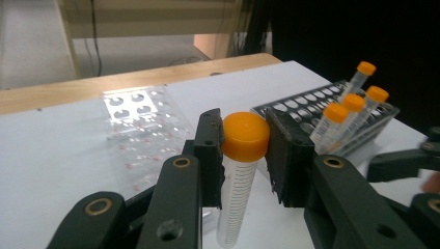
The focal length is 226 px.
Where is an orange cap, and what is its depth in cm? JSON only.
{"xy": [245, 134], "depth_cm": 9.1}
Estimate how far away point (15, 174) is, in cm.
24.3
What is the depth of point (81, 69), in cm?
163.6
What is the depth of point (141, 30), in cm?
145.6
